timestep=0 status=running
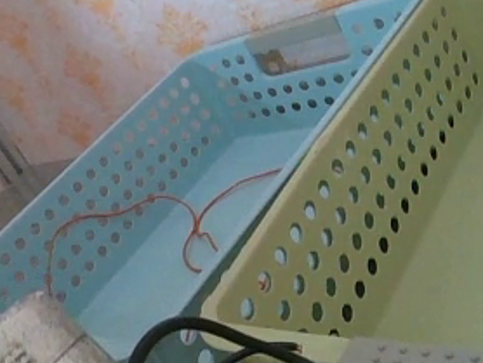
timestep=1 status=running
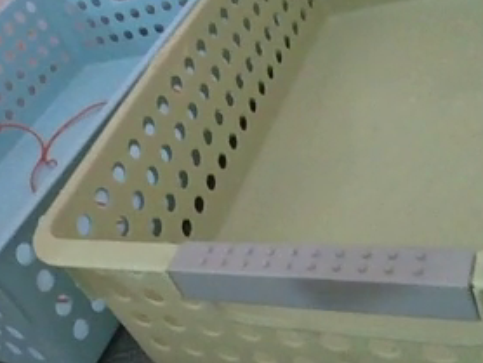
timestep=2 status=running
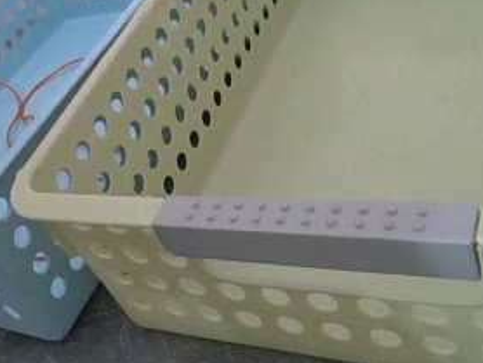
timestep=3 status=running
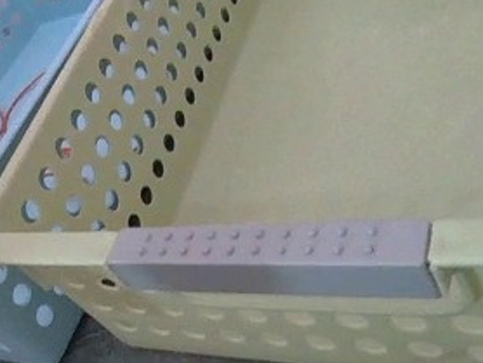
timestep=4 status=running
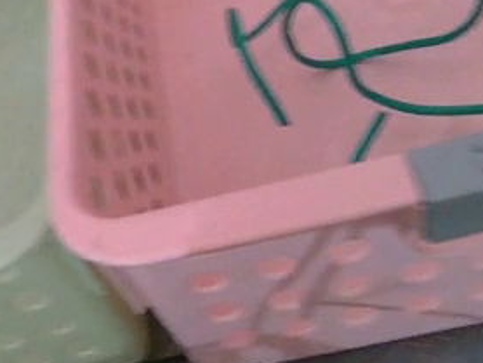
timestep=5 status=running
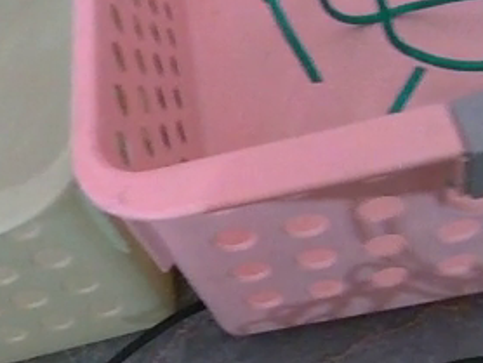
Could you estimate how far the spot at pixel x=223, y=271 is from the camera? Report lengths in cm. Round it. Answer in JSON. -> {"answer_cm": 15}
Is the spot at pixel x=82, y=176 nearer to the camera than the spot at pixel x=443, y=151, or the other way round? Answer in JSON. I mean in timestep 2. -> {"answer": "spot at pixel x=82, y=176"}
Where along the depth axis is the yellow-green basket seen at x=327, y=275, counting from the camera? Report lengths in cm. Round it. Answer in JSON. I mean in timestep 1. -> {"answer_cm": 17}
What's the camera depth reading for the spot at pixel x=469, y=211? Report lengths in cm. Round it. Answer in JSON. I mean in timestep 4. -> {"answer_cm": 12}
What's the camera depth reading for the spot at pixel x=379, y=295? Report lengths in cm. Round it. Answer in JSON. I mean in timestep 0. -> {"answer_cm": 33}
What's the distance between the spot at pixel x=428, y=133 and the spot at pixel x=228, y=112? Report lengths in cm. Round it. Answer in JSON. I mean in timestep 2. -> {"answer_cm": 9}
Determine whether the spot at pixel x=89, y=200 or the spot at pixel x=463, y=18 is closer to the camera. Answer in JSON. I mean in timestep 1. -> {"answer": "spot at pixel x=89, y=200"}
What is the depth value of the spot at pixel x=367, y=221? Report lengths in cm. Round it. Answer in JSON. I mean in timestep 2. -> {"answer_cm": 16}
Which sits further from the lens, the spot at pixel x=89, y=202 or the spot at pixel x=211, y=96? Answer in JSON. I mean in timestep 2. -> {"answer": "spot at pixel x=211, y=96"}
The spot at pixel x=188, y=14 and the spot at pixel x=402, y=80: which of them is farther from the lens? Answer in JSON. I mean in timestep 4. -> {"answer": "spot at pixel x=188, y=14"}
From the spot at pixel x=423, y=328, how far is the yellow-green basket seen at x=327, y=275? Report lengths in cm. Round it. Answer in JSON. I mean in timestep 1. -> {"answer_cm": 3}
